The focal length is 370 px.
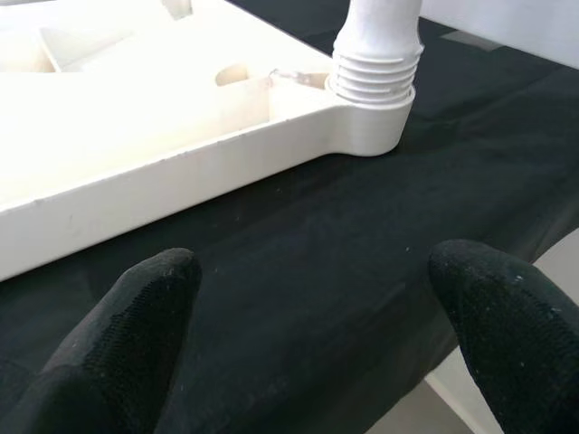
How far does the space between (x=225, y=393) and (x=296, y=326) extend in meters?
0.045

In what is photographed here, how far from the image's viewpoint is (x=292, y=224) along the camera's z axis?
23.0cm

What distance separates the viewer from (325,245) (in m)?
0.220

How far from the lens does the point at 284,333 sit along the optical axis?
183mm

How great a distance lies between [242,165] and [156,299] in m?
0.164

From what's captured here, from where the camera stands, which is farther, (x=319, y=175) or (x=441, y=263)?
(x=319, y=175)

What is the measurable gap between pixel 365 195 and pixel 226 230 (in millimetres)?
95

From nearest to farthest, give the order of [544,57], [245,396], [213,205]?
[245,396]
[213,205]
[544,57]

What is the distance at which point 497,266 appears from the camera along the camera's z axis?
0.254 feet

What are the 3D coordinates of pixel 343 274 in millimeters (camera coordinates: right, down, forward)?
(28, 32, 207)

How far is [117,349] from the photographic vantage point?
62 millimetres

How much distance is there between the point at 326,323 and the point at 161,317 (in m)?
0.126

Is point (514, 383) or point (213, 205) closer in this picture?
point (514, 383)

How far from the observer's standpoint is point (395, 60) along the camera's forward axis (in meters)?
0.230

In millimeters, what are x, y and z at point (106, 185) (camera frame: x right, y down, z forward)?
(-96, -16, 189)

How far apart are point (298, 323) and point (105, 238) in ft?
0.396

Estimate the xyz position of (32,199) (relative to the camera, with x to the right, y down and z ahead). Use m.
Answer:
(-0.124, -0.008, 0.174)

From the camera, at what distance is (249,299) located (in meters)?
0.193

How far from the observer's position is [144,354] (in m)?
0.067

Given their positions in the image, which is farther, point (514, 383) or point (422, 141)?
point (422, 141)

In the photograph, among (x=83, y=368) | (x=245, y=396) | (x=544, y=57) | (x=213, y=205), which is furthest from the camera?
(x=544, y=57)

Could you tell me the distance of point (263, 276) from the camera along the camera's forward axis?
0.669 ft

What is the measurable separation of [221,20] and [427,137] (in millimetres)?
241
